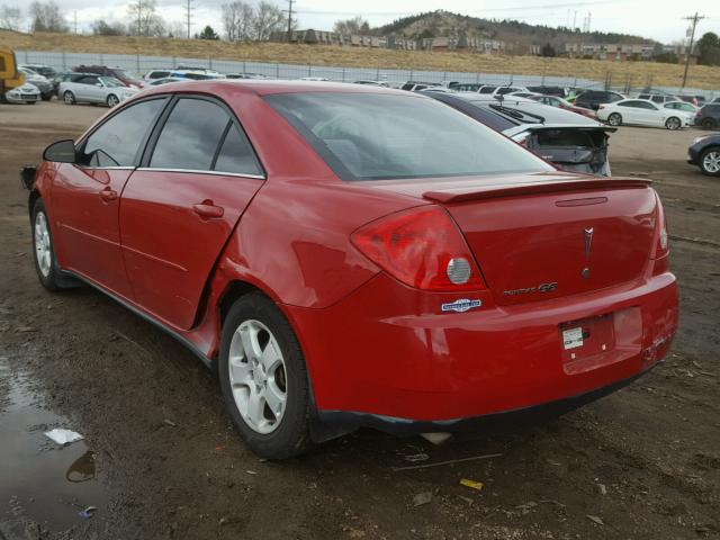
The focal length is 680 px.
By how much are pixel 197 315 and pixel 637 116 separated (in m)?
37.5

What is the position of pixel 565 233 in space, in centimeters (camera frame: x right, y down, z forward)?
(79, -14, 262)

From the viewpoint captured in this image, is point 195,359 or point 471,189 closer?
point 471,189

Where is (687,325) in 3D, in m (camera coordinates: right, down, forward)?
(2.40, 0.41, 5.00)

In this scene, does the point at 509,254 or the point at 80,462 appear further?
the point at 80,462

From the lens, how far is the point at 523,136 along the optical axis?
7281 millimetres

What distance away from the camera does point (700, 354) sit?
444 cm

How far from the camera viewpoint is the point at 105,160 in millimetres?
4379

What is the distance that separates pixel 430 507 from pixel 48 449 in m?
1.75

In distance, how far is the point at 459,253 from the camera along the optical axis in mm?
2406

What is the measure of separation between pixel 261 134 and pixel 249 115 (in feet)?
0.57

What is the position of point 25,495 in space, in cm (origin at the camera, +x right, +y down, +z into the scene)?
(-134, 91, 274)

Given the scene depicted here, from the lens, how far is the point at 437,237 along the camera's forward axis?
240 centimetres

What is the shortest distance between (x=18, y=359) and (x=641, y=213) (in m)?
3.56

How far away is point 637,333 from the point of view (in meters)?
2.82

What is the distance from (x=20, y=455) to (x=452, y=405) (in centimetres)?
199

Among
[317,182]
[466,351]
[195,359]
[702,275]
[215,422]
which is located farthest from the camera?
[702,275]

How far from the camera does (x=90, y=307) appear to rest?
5098 millimetres

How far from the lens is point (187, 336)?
11.5ft

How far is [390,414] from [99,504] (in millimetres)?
1220

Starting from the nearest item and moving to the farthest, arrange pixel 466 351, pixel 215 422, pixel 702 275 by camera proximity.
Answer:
pixel 466 351 → pixel 215 422 → pixel 702 275

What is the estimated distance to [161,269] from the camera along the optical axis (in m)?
3.59

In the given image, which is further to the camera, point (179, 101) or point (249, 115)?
point (179, 101)
